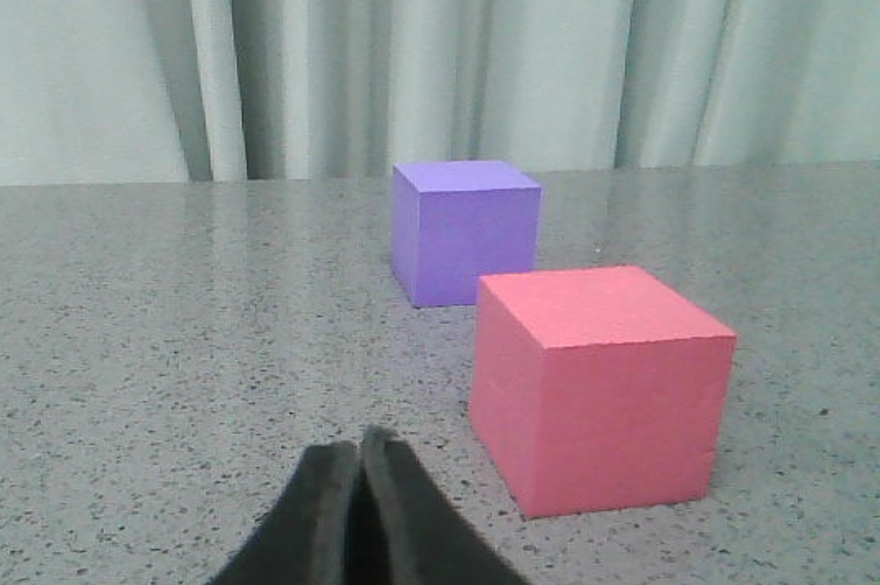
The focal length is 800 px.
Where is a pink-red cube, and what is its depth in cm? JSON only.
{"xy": [601, 368], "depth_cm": 23.3}
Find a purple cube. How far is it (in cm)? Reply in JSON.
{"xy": [464, 214], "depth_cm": 38.7}
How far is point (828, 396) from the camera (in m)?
0.323
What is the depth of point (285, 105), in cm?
64.7
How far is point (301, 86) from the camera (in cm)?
63.3
